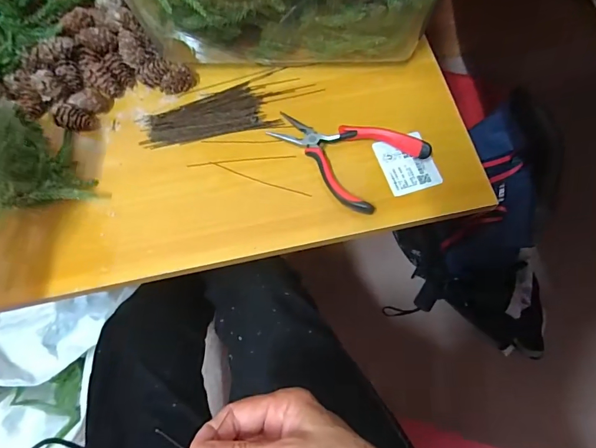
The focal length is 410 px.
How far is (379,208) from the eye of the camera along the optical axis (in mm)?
370

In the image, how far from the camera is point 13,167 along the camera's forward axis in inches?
13.61

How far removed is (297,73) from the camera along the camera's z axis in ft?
1.397

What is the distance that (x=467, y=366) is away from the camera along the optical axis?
2.673ft

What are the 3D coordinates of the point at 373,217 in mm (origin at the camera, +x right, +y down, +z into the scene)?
(67, -6, 366)

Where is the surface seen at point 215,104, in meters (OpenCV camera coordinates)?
(-0.083, -0.120, 0.412)

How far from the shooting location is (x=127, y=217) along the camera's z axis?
1.220ft

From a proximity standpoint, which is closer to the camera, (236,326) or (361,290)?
(236,326)

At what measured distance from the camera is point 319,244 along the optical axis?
36.7cm

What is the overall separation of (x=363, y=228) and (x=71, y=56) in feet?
1.087

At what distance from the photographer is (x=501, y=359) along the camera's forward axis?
802mm

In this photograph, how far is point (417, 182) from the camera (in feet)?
1.249

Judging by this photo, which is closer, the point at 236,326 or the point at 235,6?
the point at 235,6

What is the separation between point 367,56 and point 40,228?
35.3cm

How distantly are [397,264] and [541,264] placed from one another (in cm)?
31.0

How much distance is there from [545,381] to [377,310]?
357 millimetres

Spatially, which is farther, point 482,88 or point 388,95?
point 482,88

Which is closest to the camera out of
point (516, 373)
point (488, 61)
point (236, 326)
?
point (236, 326)

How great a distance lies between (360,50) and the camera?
0.408 metres

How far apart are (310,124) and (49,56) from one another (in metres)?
0.262

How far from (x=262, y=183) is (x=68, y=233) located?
0.178 m

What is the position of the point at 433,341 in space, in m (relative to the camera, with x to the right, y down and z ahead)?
(0.273, 0.237, 0.827)

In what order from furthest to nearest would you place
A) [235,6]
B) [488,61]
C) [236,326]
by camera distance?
[488,61] > [236,326] > [235,6]
